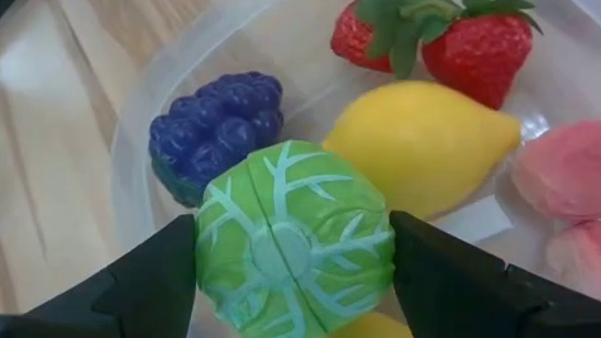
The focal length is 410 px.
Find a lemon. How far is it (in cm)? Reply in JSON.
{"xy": [419, 137], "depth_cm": 12.0}
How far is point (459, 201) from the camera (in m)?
0.132
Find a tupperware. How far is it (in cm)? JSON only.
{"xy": [587, 75], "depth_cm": 13.9}
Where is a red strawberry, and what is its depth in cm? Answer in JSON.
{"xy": [475, 56], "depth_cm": 12.9}
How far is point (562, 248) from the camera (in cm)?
11.7
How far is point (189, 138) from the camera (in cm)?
14.9
